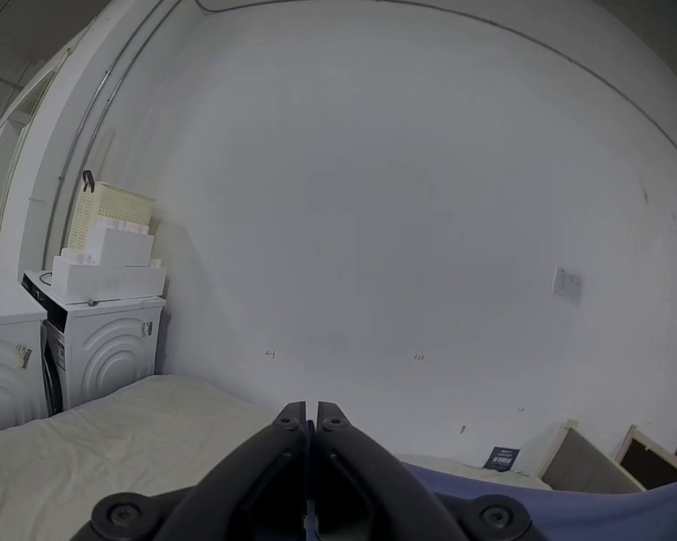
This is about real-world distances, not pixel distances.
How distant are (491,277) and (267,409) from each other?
3.919 feet

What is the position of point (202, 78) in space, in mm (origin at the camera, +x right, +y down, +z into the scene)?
(-893, -1355, 1390)

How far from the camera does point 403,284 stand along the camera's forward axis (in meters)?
1.117

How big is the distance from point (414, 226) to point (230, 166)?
976 millimetres

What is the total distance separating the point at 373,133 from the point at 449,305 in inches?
33.78

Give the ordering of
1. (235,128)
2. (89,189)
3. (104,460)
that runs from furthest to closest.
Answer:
1. (235,128)
2. (89,189)
3. (104,460)

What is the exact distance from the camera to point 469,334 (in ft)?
3.466

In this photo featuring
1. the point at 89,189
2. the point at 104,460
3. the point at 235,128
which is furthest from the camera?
the point at 235,128

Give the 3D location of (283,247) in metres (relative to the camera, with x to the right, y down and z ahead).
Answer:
(-0.249, -0.106, 1.206)

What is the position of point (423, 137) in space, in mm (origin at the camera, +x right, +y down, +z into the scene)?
(412, -632, 1145)

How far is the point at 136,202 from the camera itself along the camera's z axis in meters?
1.036

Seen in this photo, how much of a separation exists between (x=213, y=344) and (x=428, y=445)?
116.5 cm

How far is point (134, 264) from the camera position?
958 millimetres

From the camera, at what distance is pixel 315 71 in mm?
1261

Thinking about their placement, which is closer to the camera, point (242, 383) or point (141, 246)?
point (141, 246)

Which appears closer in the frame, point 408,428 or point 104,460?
point 104,460

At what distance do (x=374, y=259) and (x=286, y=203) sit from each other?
1.574 feet

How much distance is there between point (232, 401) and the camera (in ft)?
3.506

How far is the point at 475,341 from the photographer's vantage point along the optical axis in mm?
1049

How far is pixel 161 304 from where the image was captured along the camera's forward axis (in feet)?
3.727

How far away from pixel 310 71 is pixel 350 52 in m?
0.267

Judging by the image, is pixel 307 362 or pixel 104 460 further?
pixel 307 362

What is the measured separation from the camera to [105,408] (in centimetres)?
62.1
